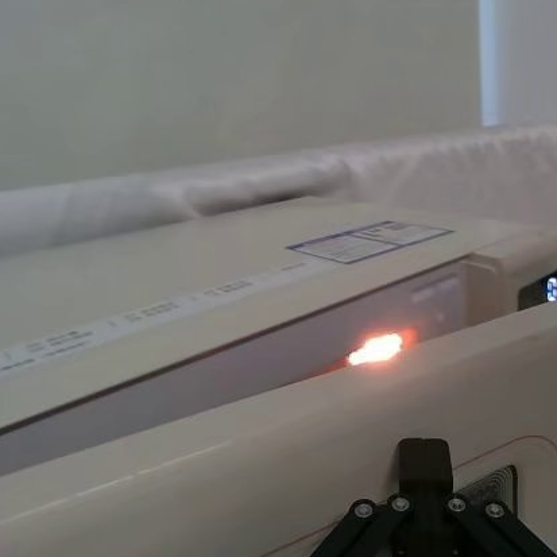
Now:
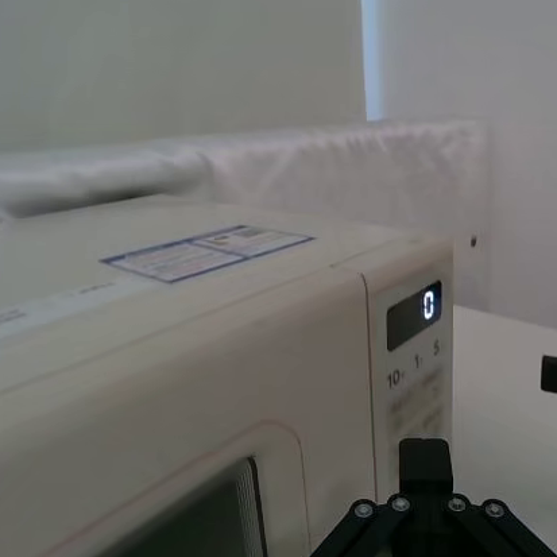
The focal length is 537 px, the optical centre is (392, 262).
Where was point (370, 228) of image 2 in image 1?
[500, 223]
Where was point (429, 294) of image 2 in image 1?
[552, 280]
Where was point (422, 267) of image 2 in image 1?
[547, 256]
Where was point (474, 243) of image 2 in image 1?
out of view
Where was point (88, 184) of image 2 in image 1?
[256, 187]
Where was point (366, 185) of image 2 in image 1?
[484, 186]
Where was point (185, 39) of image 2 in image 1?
[325, 59]
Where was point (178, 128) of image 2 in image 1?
[318, 138]
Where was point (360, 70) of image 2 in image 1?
[477, 77]
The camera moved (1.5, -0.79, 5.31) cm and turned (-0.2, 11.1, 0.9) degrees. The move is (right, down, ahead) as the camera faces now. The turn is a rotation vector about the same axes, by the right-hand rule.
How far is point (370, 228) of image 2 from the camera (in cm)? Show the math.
In image 1: (500, 223)
Lens distortion: small
Without the rotation = (500, 223) rotated by (0.2, -11.1, -0.9) degrees = (394, 221)
Disparity in x = 394 − 370 = 24 px
Pixels from centre = 394 − 392 = 2 px
Depth = (focal length × move right − pixels from centre × move ahead) / disparity = (537 × 1.5 − 2 × 5.31) / 24 = (805.5 − 10.62) / 24 = 794.88 / 24 = 33.1 cm
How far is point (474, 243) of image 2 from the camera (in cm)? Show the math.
In image 1: out of view, so can't triangulate
Depth ≈ 94.2 cm
